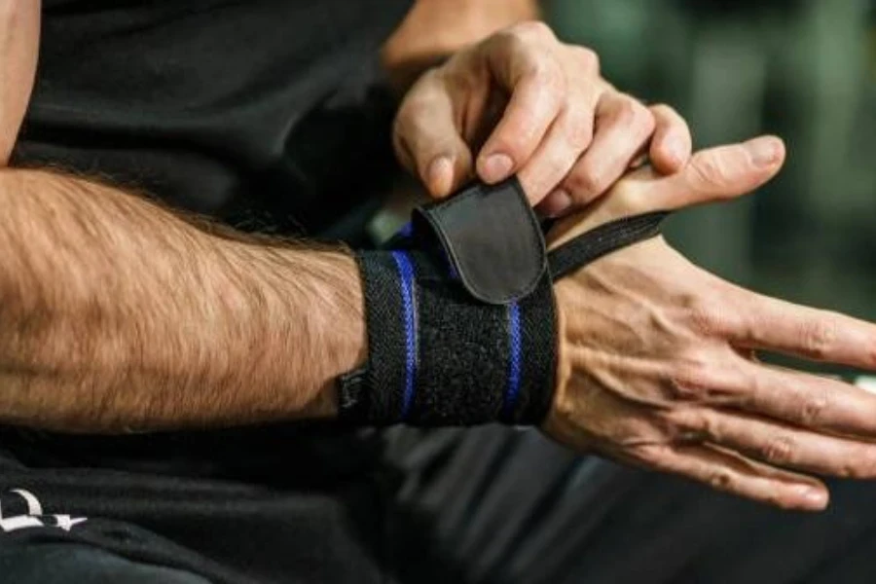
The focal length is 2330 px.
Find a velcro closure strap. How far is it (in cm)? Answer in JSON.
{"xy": [489, 240], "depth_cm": 91.1}
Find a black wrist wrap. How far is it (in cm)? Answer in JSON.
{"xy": [467, 313], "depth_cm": 90.3}
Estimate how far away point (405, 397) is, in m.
0.90
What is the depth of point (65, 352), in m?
0.84
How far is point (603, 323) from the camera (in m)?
0.94
